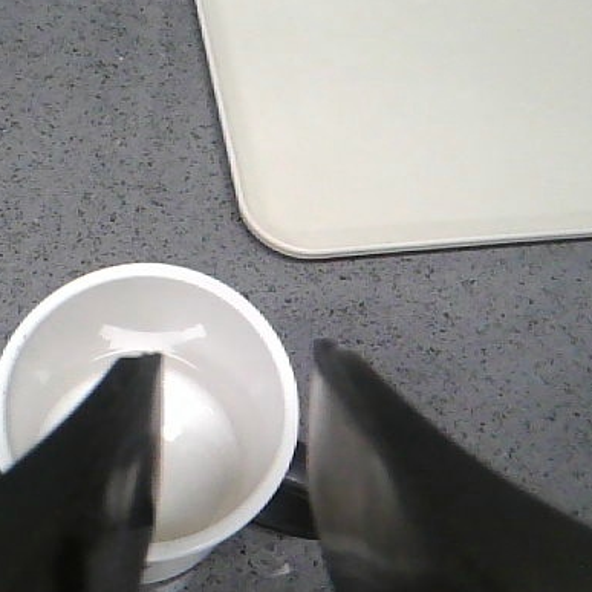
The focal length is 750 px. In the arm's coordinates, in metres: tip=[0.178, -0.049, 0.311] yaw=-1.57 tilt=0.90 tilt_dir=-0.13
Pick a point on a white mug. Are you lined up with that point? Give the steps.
White mug: pixel (230, 406)
Where the gripper would land if lowered vertically: (124, 578)
Offset right in the image ≈ 0.033 m
Offset up in the image ≈ 0.060 m
Image right, in the arm's axes = (cos(yaw), sin(yaw)) = (cos(-1.57), sin(-1.57)) = (0.001, -1.000)
Image up, in the arm's axes = (-sin(yaw), cos(yaw)) = (1.000, 0.001)
Move = offset right × image right + offset up × image up = 0.033 × (0.001, -1.000) + 0.060 × (1.000, 0.001) = (0.060, -0.033) m
Goal = tip + move = (0.178, -0.049) + (0.060, -0.033) = (0.238, -0.082) m
Length of the move = √(0.060² + (-0.033)²) = 0.068 m
Lined up (within 0.02 m)? 0.068 ≥ 0.02, so no
